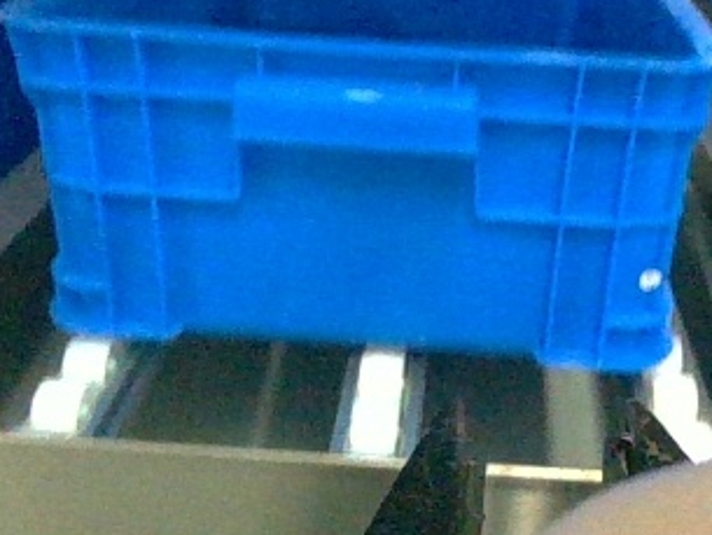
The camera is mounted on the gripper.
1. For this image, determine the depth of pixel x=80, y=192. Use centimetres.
The z-distance from the camera to pixel x=80, y=192 is 44.9 centimetres.
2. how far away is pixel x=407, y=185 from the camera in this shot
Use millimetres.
The z-distance from the camera to pixel x=407, y=185 is 421 millimetres.
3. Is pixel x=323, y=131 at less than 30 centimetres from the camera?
no
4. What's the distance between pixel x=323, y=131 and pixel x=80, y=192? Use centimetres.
The distance of pixel x=323, y=131 from pixel x=80, y=192 is about 12.6 centimetres.
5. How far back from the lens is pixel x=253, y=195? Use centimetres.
The distance from the camera to pixel x=253, y=195 is 43.6 centimetres.
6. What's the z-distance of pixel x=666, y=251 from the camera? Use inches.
From the lens, pixel x=666, y=251 is about 16.7 inches away.
